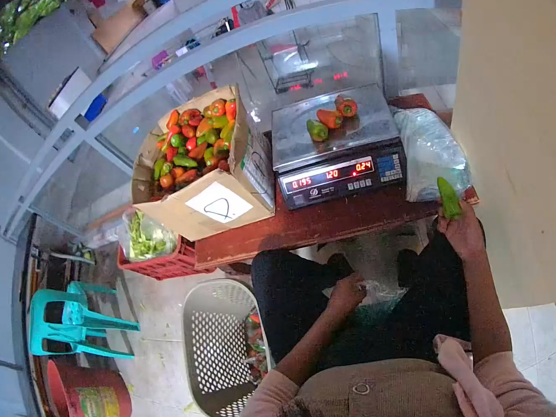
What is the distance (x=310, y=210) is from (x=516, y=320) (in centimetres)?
94.9

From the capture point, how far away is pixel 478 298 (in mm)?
339

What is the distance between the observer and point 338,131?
66.6 cm

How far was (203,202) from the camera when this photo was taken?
60.4 centimetres

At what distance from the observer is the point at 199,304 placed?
0.817 m

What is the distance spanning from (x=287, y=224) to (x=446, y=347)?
508 millimetres

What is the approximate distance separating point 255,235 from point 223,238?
0.116 meters

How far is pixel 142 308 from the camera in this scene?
1.388 meters

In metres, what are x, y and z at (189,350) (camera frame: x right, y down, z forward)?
(-0.312, 0.452, 0.718)

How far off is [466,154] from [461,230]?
11.12 inches

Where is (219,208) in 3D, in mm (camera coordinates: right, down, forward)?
(-148, -1, 643)

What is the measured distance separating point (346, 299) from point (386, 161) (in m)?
0.358

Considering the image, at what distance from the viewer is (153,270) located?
3.992 feet

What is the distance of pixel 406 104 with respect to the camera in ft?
2.220

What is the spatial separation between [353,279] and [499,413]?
440 millimetres

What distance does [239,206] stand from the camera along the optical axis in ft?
2.188

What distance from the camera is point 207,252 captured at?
2.599 ft

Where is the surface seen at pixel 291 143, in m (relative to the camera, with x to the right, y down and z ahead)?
(0.033, -0.179, 0.703)
